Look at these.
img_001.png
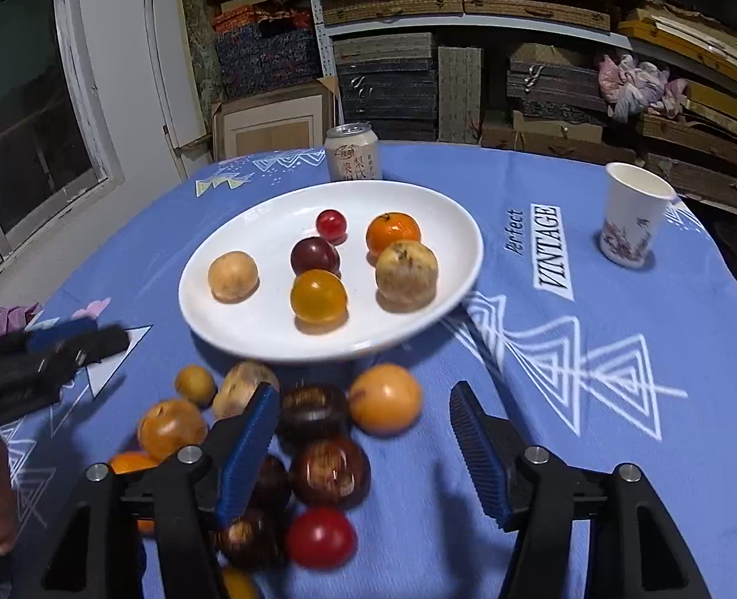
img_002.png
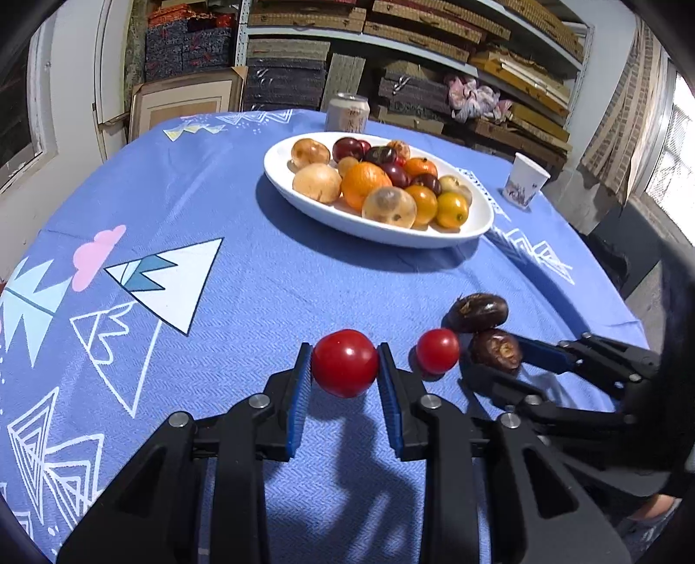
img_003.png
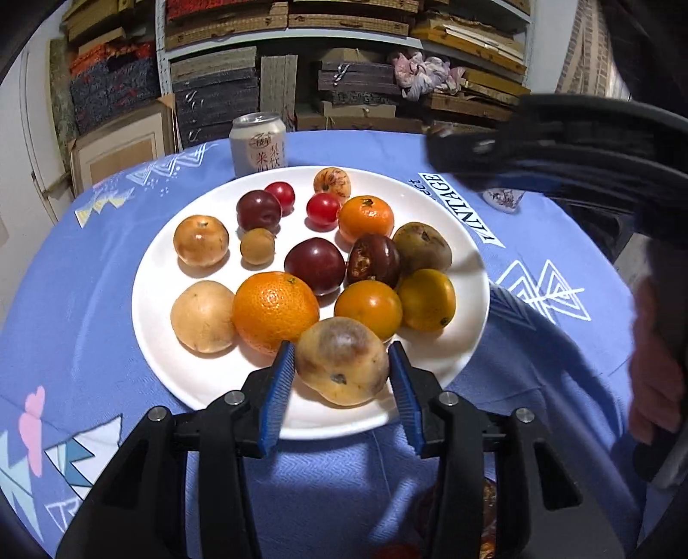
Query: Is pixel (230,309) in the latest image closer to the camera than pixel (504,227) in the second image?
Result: Yes
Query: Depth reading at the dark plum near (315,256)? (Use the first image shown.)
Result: 250 mm
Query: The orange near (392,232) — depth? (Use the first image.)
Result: 264 mm
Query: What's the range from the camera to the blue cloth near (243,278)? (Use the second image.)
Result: 179 mm
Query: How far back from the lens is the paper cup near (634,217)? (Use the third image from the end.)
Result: 223 mm
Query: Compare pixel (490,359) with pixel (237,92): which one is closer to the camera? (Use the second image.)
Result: Pixel (490,359)
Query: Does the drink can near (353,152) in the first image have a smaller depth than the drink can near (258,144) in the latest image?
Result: No
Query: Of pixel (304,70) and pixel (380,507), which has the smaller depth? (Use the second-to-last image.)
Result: Pixel (380,507)
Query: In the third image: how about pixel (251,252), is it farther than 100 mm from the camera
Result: Yes
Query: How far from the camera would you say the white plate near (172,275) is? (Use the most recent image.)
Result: 175 mm
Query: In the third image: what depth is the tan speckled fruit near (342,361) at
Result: 102 mm
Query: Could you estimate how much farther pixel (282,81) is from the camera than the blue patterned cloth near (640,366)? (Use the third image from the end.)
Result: 1086 mm
